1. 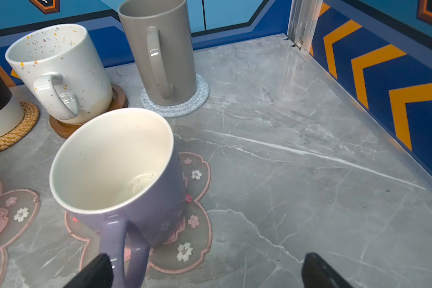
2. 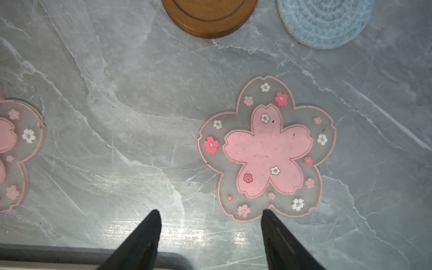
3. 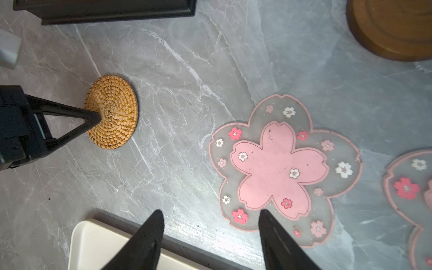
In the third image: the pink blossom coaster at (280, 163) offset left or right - Right: 80 millimeters
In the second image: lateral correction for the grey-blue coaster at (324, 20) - Right: 125 millimeters
